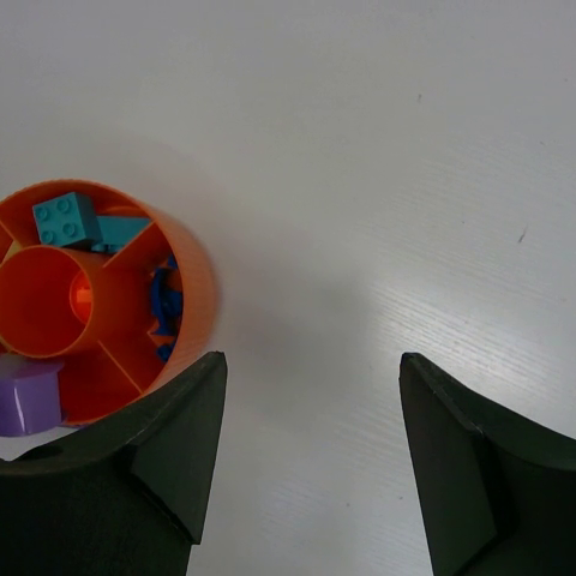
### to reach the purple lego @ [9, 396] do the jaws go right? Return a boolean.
false

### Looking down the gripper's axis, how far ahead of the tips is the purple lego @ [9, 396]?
1.4 inches

